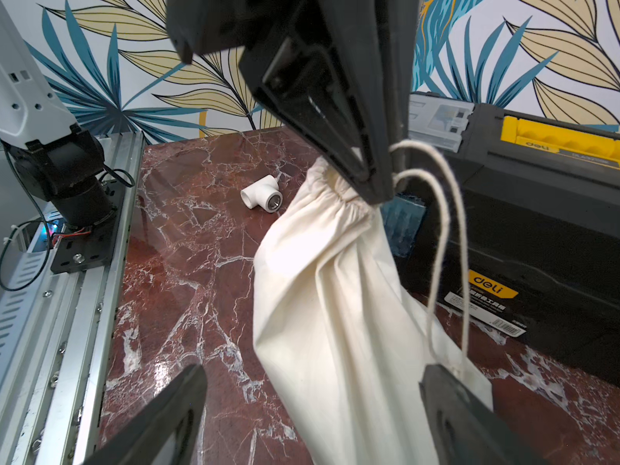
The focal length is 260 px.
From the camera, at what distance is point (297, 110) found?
0.121m

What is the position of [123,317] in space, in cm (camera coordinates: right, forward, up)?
(-23.2, 33.0, -9.9)

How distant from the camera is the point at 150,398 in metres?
0.273

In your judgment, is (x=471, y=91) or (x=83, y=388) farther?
(x=471, y=91)

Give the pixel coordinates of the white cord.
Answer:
(446, 225)

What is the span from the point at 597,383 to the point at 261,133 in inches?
27.50

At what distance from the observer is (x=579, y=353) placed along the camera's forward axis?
0.891ft

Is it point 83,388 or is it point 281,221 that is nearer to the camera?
point 281,221

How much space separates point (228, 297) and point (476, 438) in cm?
32.3

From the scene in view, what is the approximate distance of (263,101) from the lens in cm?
12.2

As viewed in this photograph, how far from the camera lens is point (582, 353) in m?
0.270

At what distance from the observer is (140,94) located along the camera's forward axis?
60.9cm

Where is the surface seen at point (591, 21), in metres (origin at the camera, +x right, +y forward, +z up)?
(0.435, 0.391, 0.303)

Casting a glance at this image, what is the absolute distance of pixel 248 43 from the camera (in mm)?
113

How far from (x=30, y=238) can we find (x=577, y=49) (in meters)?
0.910

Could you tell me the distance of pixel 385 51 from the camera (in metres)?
0.098

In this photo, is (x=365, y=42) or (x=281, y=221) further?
(x=281, y=221)

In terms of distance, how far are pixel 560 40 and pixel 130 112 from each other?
87.7cm
